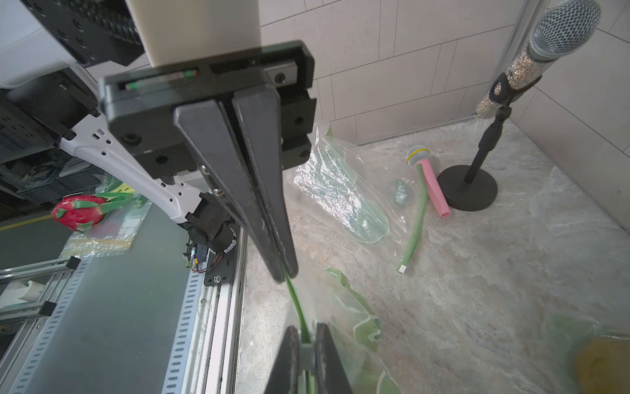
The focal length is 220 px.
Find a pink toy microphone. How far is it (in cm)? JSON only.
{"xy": [418, 155], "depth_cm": 52.5}
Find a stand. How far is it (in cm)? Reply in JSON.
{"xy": [469, 186], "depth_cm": 48.4}
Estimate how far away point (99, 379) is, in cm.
45.3
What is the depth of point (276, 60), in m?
0.116
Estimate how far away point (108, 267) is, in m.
0.617
